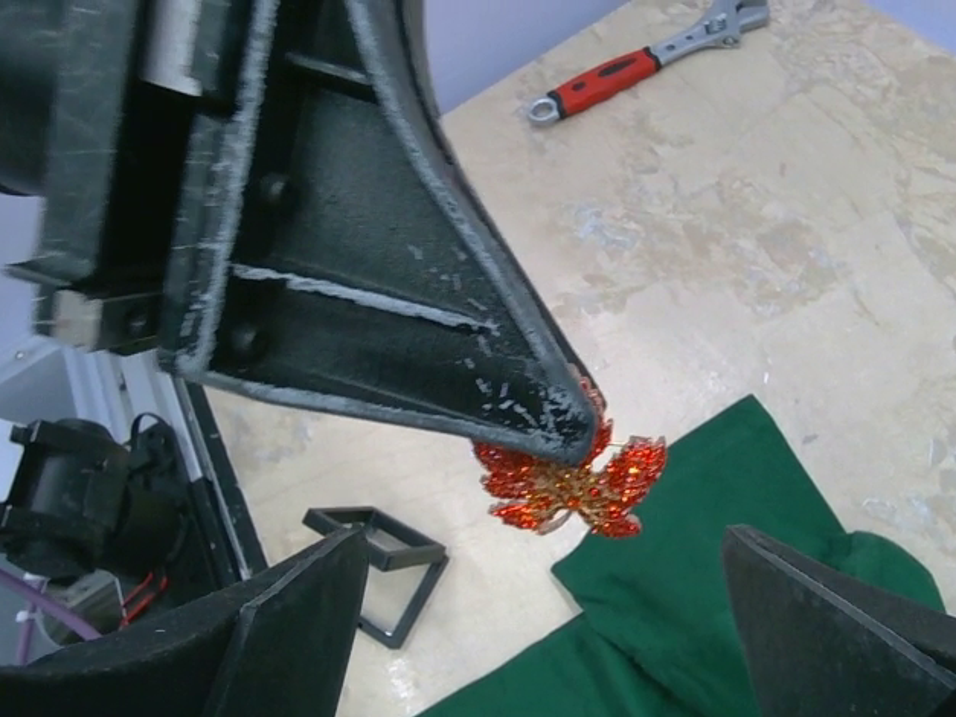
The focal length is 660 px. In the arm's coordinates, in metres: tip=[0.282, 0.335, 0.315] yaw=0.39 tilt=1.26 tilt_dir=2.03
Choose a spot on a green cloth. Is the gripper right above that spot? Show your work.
Green cloth: pixel (639, 667)
Spot straight below the gripper: (645, 662)
Error right in the image ≈ -0.005 m
Error up in the image ≈ -0.001 m
Image right, in the arm's axes = (cos(yaw), sin(yaw)) = (cos(0.39), sin(0.39)) = (0.925, 0.380)
Image up, in the arm's axes = (-sin(yaw), cos(yaw)) = (-0.380, 0.925)
Move = error right × image right + error up × image up = -0.005 × (0.925, 0.380) + (-0.001) × (-0.380, 0.925) = (-0.004, -0.003) m
New position = tip + move = (0.282, 0.335) + (-0.004, -0.003) = (0.278, 0.332) m
Length of the move = √((-0.004)² + (-0.003)²) = 0.005 m
Lined up (within 0.02 m)? 0.005 < 0.02, so yes
